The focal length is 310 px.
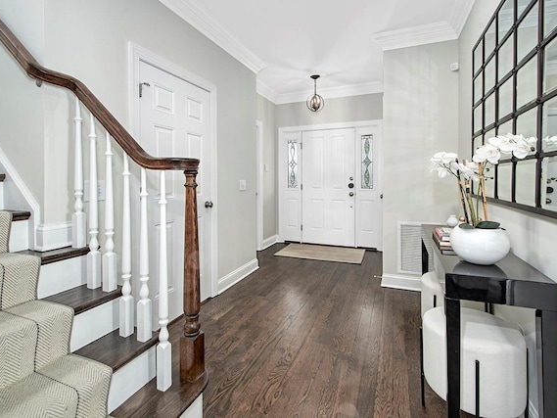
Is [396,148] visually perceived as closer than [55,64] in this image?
No

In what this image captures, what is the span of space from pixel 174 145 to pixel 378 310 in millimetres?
2326

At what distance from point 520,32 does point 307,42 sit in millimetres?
2310

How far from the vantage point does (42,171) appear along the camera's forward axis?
1.63 meters

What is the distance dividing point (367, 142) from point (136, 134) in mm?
3856

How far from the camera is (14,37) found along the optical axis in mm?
1574

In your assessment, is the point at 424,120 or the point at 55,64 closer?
the point at 55,64

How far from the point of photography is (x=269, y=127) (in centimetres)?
557

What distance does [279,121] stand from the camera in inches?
225

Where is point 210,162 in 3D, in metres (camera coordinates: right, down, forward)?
(-0.68, -0.47, 3.16)

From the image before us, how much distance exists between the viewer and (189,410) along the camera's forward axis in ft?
4.49

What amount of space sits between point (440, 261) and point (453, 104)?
2319 millimetres

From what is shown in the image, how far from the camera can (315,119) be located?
17.9 feet

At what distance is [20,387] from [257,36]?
338 cm

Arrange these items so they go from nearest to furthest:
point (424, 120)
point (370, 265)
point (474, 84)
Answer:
1. point (474, 84)
2. point (424, 120)
3. point (370, 265)

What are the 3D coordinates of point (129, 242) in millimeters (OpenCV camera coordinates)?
(-705, 158, 1501)

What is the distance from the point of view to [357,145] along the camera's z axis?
5.20 m

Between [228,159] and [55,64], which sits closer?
[55,64]

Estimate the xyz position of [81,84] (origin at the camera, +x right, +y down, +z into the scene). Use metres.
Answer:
(-0.97, -0.62, 1.57)

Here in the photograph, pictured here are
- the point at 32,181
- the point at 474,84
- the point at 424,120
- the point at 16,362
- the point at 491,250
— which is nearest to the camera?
the point at 16,362

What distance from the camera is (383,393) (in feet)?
5.76

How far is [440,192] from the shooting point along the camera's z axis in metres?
3.23

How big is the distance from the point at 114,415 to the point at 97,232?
824 mm
